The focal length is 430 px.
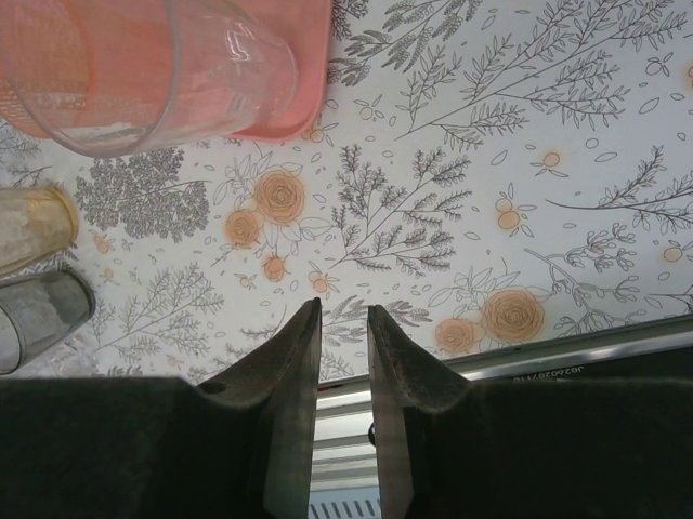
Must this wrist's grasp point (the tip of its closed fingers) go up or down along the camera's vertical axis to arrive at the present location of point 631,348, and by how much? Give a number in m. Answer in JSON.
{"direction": "down", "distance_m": 0.039}

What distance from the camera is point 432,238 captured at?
0.285 metres

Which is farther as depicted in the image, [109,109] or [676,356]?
[676,356]

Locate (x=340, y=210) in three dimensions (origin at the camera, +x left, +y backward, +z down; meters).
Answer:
(0.006, -0.297, -0.033)

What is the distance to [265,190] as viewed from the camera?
309 millimetres

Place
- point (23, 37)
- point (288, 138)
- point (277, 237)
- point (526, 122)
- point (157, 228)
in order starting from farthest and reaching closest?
point (157, 228) > point (277, 237) > point (288, 138) > point (526, 122) > point (23, 37)

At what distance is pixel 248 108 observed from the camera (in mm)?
219

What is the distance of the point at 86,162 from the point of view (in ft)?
1.141

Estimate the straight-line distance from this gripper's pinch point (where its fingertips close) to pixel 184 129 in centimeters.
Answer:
10.0

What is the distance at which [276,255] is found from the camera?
322 millimetres

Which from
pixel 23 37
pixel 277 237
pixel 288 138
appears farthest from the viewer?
pixel 277 237

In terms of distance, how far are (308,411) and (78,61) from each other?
0.193 m

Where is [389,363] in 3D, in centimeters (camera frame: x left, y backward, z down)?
(-0.9, -9.2, 2.3)

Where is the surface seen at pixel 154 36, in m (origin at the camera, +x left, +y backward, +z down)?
(0.102, -0.222, -0.117)

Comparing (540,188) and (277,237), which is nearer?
(540,188)

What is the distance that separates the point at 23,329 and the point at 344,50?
0.311 meters

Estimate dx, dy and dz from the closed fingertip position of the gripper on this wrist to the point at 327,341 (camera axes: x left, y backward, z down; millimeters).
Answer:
(15, -182, 46)

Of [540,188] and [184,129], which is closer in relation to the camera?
[184,129]

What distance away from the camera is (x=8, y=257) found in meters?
0.309

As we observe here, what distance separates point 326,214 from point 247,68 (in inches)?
4.73

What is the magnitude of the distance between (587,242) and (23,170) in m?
0.450

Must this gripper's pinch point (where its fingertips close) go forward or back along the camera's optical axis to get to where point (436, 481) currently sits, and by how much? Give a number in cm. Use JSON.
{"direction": "back", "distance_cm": 9.2}

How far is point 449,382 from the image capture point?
80 millimetres

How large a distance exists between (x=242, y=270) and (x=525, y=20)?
0.827 feet

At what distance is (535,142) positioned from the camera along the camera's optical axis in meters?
0.250

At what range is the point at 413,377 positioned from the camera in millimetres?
82

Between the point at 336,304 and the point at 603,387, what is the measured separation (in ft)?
0.942
